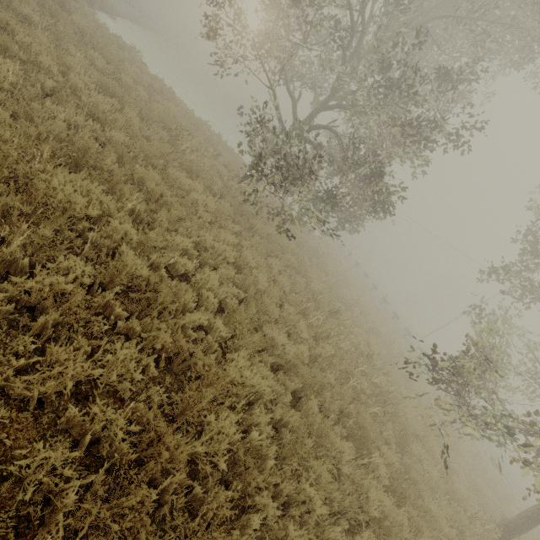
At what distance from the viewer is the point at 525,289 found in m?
9.92

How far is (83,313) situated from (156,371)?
1122 millimetres

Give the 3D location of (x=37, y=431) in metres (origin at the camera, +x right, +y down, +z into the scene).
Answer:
(-2.02, 1.40, 2.35)

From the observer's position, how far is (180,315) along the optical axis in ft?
14.1

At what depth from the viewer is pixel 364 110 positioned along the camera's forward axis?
841cm

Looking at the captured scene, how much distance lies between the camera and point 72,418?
8.05 feet

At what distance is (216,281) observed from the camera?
5.27 metres

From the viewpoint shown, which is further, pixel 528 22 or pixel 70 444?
pixel 528 22

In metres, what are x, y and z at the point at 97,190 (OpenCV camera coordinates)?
(-2.71, -1.25, 4.25)

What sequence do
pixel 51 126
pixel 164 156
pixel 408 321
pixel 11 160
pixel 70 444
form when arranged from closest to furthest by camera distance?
pixel 70 444
pixel 11 160
pixel 51 126
pixel 164 156
pixel 408 321

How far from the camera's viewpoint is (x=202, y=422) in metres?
3.31

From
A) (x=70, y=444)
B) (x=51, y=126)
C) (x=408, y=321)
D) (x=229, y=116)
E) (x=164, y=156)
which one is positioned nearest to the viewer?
(x=70, y=444)

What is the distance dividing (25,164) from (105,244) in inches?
60.2

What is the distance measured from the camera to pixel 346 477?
15.7 feet

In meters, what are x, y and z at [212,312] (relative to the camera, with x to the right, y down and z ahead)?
(-1.13, 0.83, 5.27)

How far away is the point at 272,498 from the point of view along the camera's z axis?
12.1ft

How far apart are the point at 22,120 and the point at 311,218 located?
7496mm

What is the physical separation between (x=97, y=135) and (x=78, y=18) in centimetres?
827

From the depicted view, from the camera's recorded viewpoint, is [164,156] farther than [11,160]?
Yes

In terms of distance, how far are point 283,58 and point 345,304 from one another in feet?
39.9

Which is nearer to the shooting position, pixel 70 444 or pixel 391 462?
pixel 70 444

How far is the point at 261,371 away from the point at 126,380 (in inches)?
93.0

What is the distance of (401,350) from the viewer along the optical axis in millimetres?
18453
